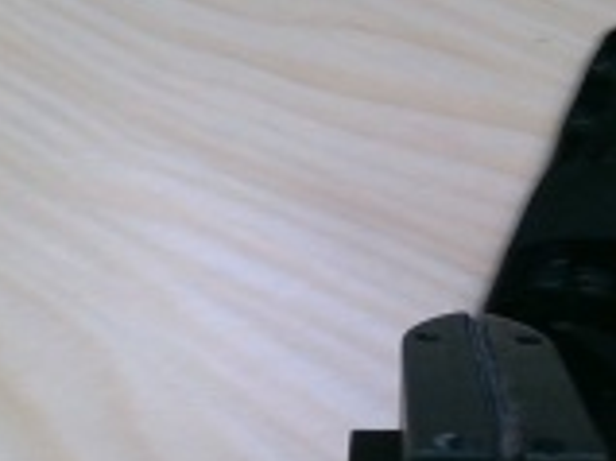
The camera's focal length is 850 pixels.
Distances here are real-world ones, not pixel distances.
Point <153, 218> lies at a distance from point <199, 83> of about 1.6 in.
The Euclidean distance from point <579, 172> to point <32, 98> measures 5.1 in.
The estimated depth of point <56, 1> from the camera is 9.3 in.
Seen from the camera, of point <32, 98> and point <327, 369> the further one is point <32, 98>.
